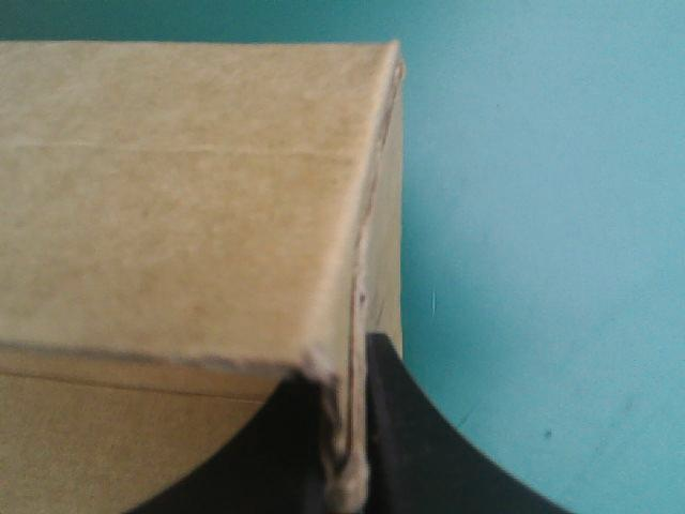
The distance from the camera to the spot at pixel (348, 16) is 27 centimetres.
The distance from the camera to the spot at pixel (462, 39) is 26 centimetres.
The distance from the camera to the spot at pixel (469, 86) is 26 centimetres.
The distance from the camera to the spot at pixel (441, 318) is 25 centimetres.
The distance from the camera to the spot at pixel (578, 35) is 25 centimetres.
The distance from the camera to the spot at pixel (134, 27) is 29 centimetres.
The distance from the camera to the spot at pixel (538, 202) is 25 centimetres.
